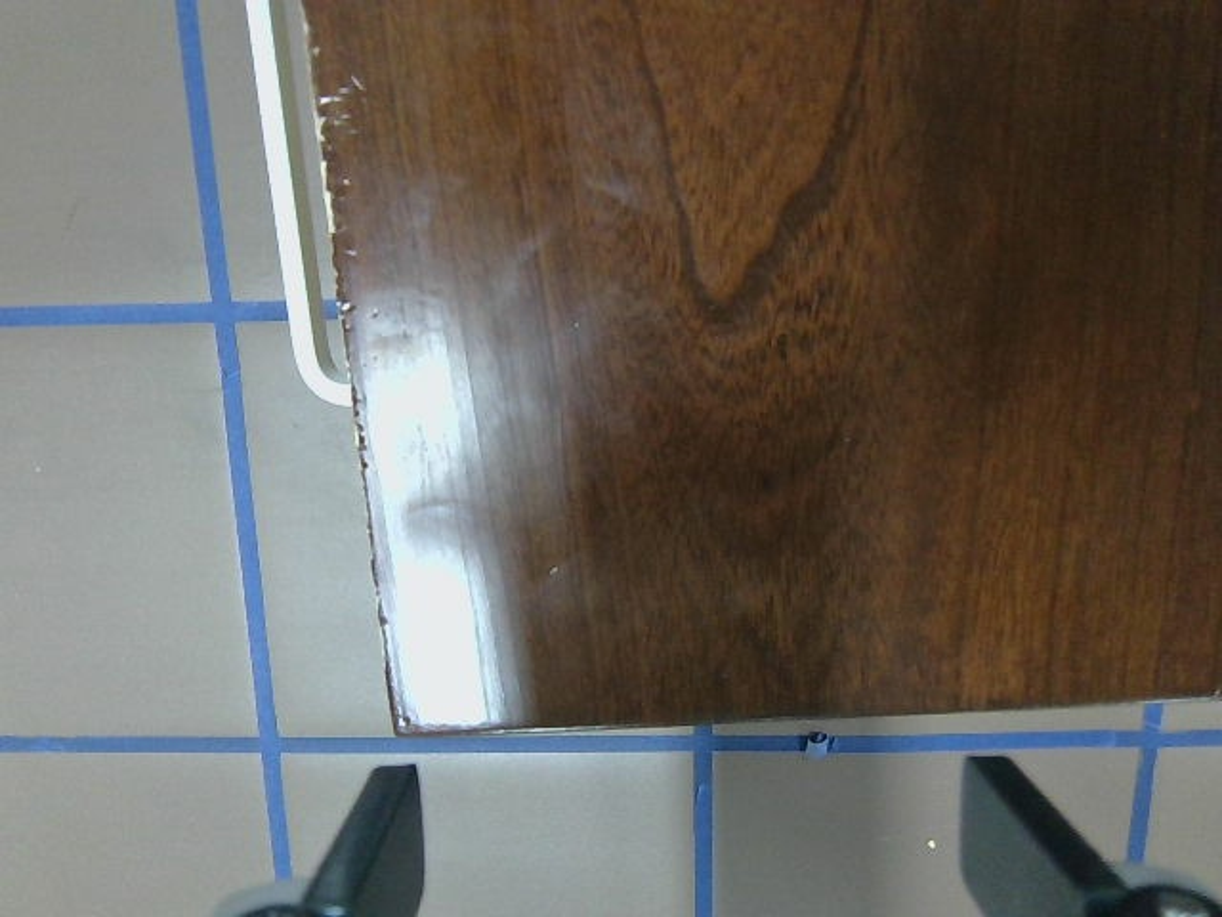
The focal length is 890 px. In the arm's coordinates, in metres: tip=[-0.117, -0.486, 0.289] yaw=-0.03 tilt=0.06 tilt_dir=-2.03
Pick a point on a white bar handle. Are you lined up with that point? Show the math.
White bar handle: pixel (325, 377)
Going straight down, the gripper lands at: (670, 613)
Gap right in the picture ≈ -0.111 m
Gap up in the picture ≈ 0.065 m
Picture right, in the arm's axes = (cos(yaw), sin(yaw)) = (cos(-0.03), sin(-0.03)) = (1.000, -0.030)
Picture up, in the arm's axes = (-sin(yaw), cos(yaw)) = (0.030, 1.000)
Move = gap right × picture right + gap up × picture up = -0.111 × (1.000, -0.030) + 0.065 × (0.030, 1.000) = (-0.109, 0.068) m
New position = tip + move = (-0.117, -0.486) + (-0.109, 0.068) = (-0.226, -0.418) m
Length of the move = √((-0.109)² + 0.068²) = 0.128 m
Lined up (within 0.02 m)? 0.128 ≥ 0.02, so no
